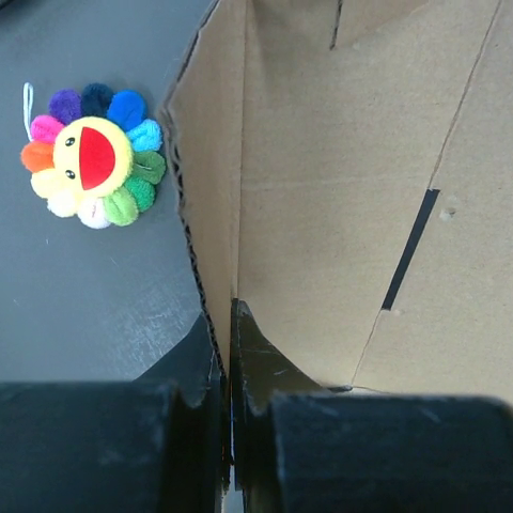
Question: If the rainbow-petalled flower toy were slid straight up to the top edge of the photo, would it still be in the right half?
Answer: No

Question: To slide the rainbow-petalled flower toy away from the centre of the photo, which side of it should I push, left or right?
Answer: Right

